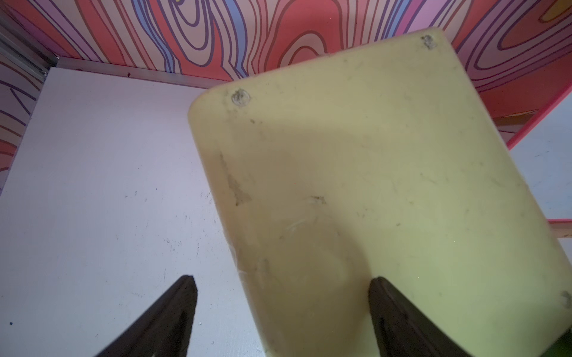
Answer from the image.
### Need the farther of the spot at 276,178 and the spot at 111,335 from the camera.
The spot at 111,335 is deeper.

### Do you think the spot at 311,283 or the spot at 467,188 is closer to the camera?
Pretty sure it's the spot at 311,283.

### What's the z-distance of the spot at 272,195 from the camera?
About 3.9 inches.

